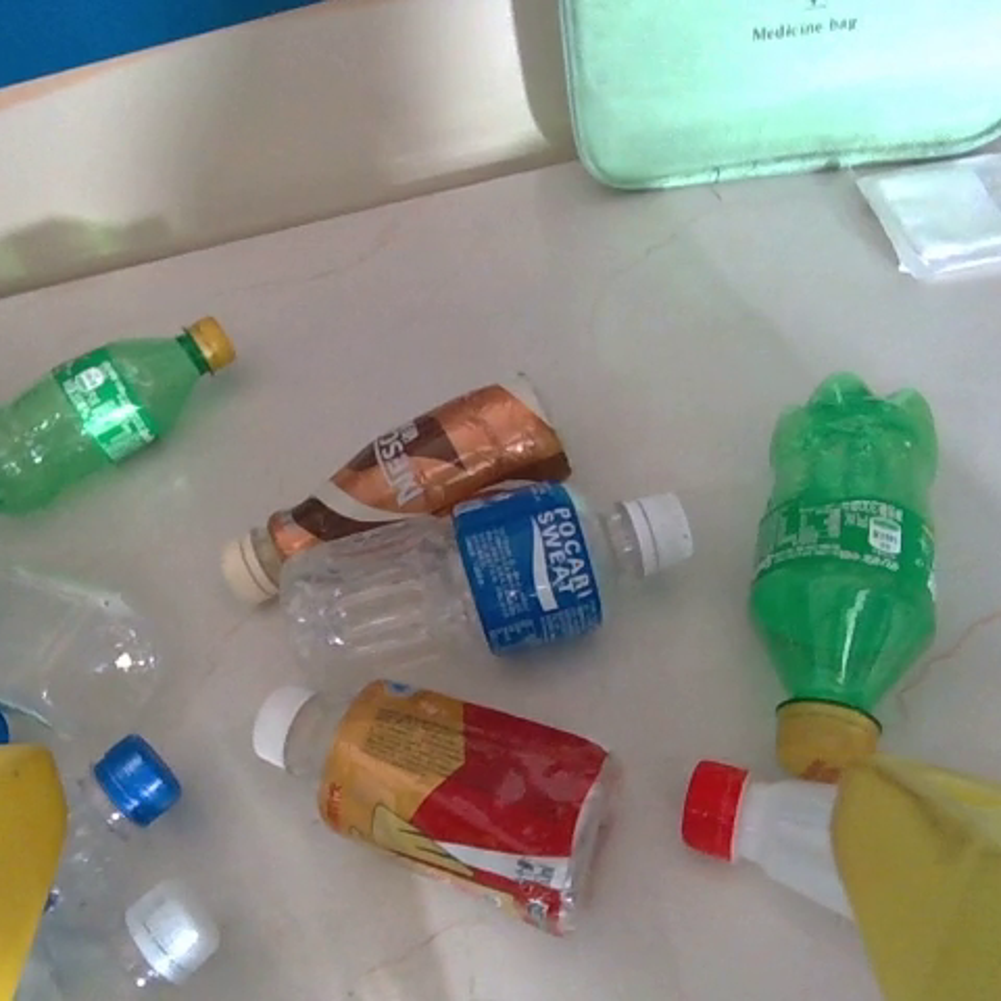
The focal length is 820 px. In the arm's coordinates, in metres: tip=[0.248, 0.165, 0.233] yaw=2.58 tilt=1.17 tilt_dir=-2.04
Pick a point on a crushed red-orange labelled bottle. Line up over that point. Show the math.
Crushed red-orange labelled bottle: at (453, 793)
Spot straight below the gripper: below the picture
Offset right in the picture ~ -0.033 m
Offset up in the picture ~ 0.060 m
Picture right, in the arm's axes = (cos(yaw), sin(yaw)) = (cos(2.58), sin(2.58)) = (-0.846, 0.533)
Picture up, in the arm's axes = (-sin(yaw), cos(yaw)) = (-0.533, -0.846)
Move = offset right * picture right + offset up * picture up = -0.033 * (-0.846, 0.533) + 0.060 * (-0.533, -0.846) = (-0.004, -0.068) m
New position = tip + move = (0.248, 0.165) + (-0.004, -0.068) = (0.244, 0.097) m
Distance to move = sqrt((-0.004)**2 + (-0.068)**2) = 0.068 m
Lined up before the move (within 0.02 m)? 0.068 >= 0.02, so no
